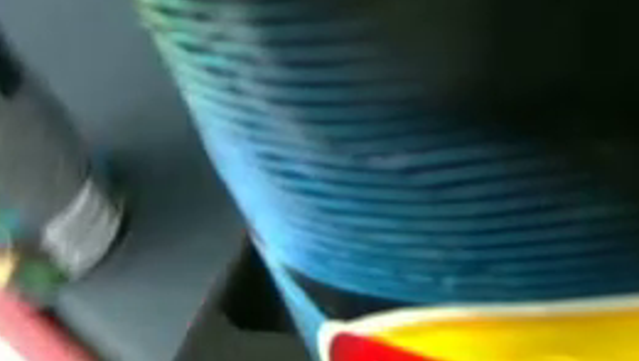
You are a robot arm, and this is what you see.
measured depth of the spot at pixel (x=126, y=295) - 33.5 centimeters
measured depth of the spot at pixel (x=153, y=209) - 35.5 centimeters
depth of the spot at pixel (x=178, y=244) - 34.3 centimeters
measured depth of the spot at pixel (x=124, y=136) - 37.9 centimeters
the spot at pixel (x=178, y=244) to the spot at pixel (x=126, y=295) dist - 2.8 centimeters
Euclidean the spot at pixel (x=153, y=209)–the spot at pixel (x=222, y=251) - 3.9 centimeters
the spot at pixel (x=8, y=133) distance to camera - 26.1 centimeters
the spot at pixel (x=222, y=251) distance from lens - 33.8 centimeters
